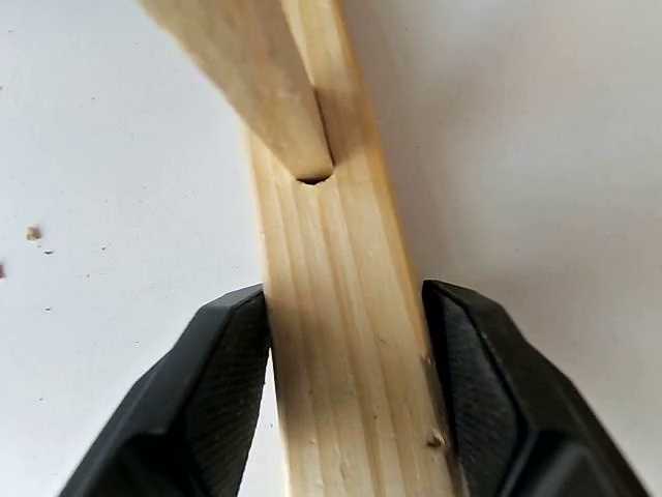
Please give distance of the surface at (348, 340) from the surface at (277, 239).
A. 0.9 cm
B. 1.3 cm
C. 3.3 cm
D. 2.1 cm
C. 3.3 cm
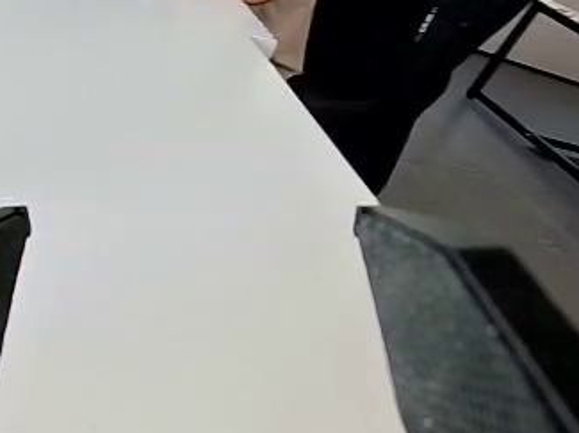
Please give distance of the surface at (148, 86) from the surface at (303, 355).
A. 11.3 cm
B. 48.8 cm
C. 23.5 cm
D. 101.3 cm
C. 23.5 cm
